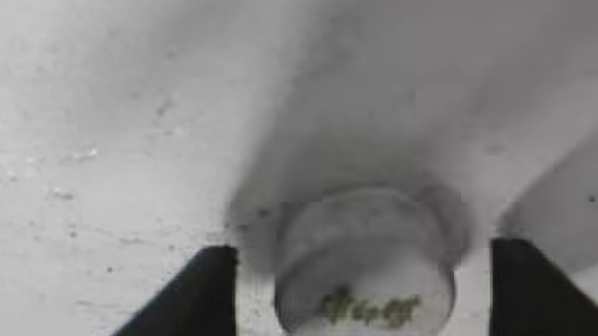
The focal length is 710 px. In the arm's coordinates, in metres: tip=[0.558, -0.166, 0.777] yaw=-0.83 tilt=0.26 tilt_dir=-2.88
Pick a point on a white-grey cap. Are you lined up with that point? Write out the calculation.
White-grey cap: pixel (365, 292)
Where the gripper would land: (365, 300)
Offset right in the image ≈ 0.001 m
Offset up in the image ≈ 0.016 m
Image right, in the arm's axes = (cos(yaw), sin(yaw)) = (cos(-0.83), sin(-0.83)) = (0.675, -0.738)
Image up, in the arm's axes = (-sin(yaw), cos(yaw)) = (0.738, 0.675)
Move = offset right × image right + offset up × image up = 0.001 × (0.675, -0.738) + 0.016 × (0.738, 0.675) = (0.012, 0.010) m
New position = tip + move = (0.558, -0.166) + (0.012, 0.010) = (0.570, -0.156) m
Length of the move = √(0.012² + 0.010²) = 0.016 m
Lined up (within 0.02 m)? 0.016 < 0.02, so yes
